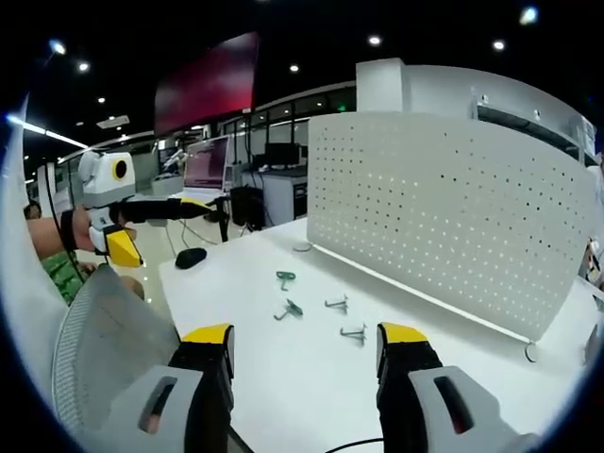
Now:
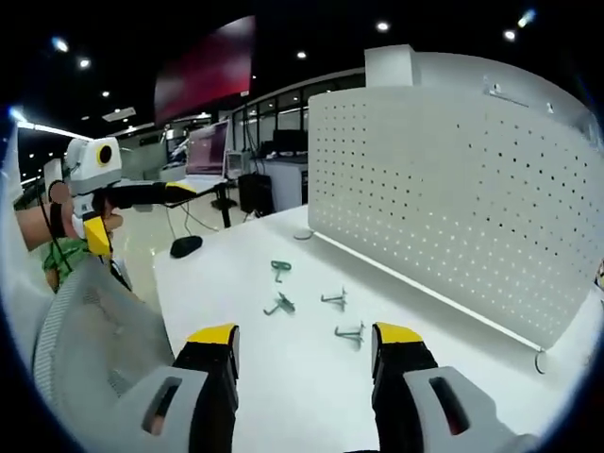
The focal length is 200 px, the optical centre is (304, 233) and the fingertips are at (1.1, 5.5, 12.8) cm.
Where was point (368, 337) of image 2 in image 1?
[373, 337]
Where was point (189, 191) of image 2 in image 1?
[203, 207]
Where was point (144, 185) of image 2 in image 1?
[159, 201]
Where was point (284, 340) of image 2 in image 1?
[295, 341]
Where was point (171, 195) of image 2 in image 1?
[185, 211]
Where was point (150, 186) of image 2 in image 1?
[165, 202]
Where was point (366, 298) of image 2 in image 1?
[365, 303]
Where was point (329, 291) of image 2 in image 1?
[332, 297]
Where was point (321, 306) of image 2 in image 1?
[325, 310]
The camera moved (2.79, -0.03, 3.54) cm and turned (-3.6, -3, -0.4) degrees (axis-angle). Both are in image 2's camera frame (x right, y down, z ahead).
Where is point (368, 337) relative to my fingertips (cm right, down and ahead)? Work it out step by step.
Same point in image 1: (373, 337)
Lens distortion: too large to triangulate
Estimated depth ~ 25.6 cm
Right of the camera ~ 9.5 cm
Down from the camera ~ 15.5 cm
Offset = (right, down, depth) - fingertips = (9.5, 15.5, 25.6) - (1.1, 5.5, 12.8) = (8.4, 10.0, 12.8) cm
Between the fingers? no
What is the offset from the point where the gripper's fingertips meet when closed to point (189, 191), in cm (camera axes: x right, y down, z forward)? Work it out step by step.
Same point in image 1: (203, 207)
Lens distortion: too large to triangulate
Estimated depth ~ 23.0 cm
Right of the camera ~ -15.4 cm
Down from the camera ~ -5.6 cm
Offset = (right, down, depth) - fingertips = (-15.4, -5.6, 23.0) - (1.1, 5.5, 12.8) = (-16.5, -11.1, 10.2) cm
Between the fingers? no
